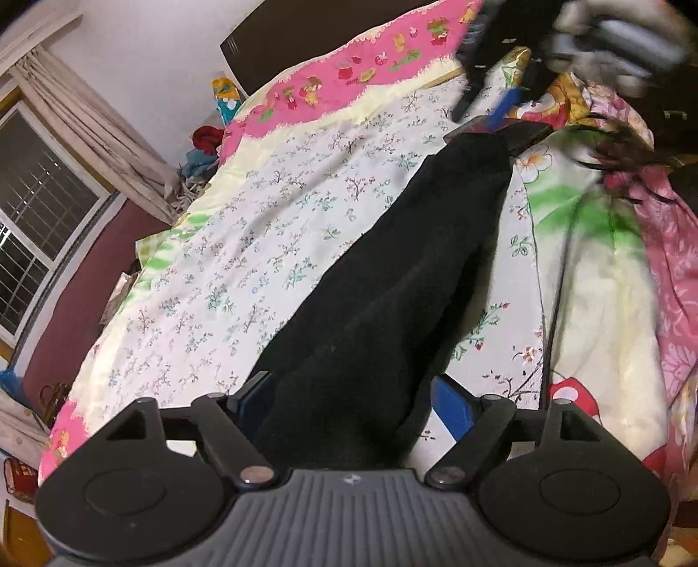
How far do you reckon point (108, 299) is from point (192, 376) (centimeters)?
183
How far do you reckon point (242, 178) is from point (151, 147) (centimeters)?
176
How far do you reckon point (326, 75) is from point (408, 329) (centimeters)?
106
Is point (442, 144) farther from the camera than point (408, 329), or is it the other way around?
point (442, 144)
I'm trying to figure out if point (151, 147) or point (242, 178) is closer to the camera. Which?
point (242, 178)
